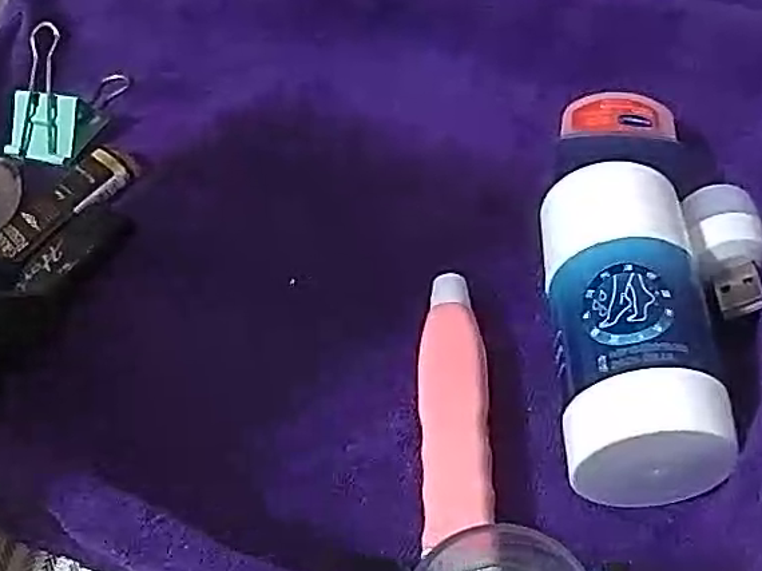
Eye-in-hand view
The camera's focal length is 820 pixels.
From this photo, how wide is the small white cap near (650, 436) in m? 0.034 metres
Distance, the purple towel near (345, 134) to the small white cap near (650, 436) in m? 0.161 metres
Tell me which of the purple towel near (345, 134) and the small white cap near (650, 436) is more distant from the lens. the purple towel
